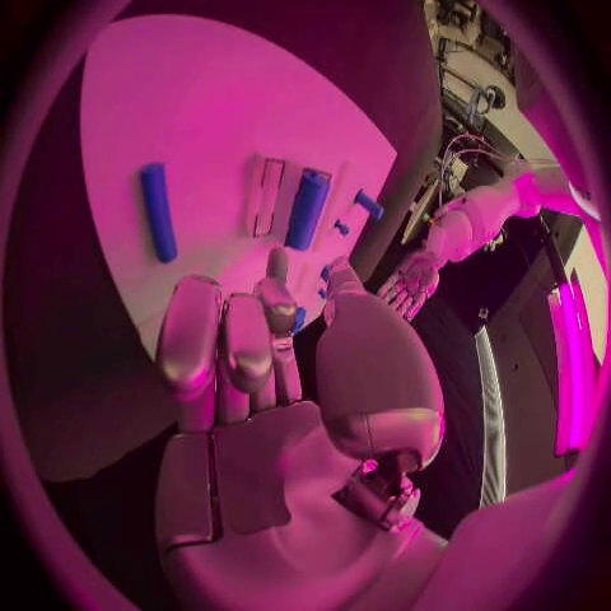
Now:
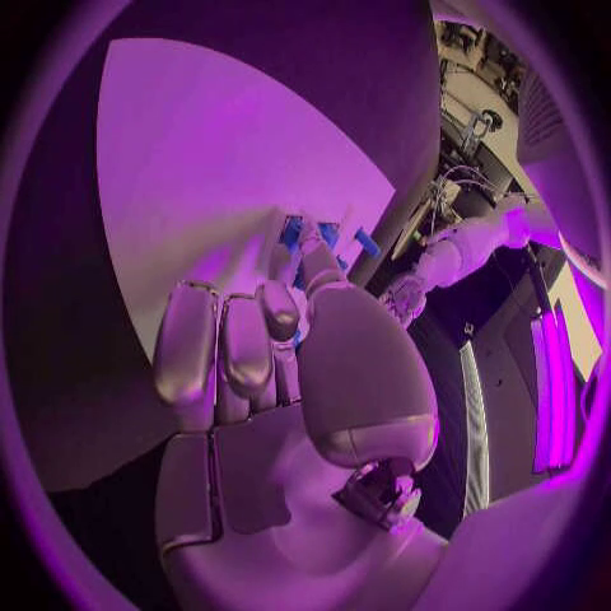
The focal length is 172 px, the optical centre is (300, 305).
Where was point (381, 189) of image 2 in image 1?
[383, 151]
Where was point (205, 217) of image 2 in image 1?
[181, 157]
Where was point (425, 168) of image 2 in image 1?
[429, 135]
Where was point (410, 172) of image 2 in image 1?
[412, 136]
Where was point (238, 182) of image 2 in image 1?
[214, 121]
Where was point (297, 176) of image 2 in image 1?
[279, 117]
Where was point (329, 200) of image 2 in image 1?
[320, 149]
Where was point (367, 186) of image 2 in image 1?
[363, 141]
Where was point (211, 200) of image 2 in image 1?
[186, 140]
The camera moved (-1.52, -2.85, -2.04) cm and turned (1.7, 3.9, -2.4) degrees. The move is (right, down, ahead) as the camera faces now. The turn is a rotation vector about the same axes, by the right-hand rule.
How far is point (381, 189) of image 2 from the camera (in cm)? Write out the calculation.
In image 1: (383, 151)
Lens distortion: too large to triangulate
Estimated depth ≈ 23.4 cm
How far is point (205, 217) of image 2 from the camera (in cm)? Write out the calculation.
In image 1: (181, 157)
Lens distortion: too large to triangulate
Estimated depth ≈ 9.1 cm
